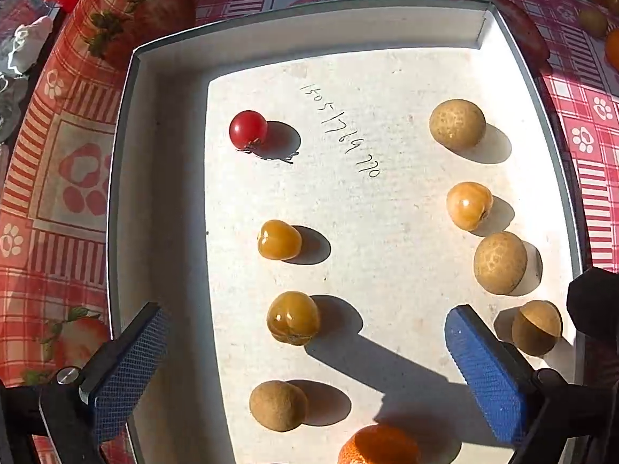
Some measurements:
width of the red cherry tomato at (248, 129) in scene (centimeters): 1.9
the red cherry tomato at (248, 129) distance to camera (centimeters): 15.4
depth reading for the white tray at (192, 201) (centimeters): 16.5
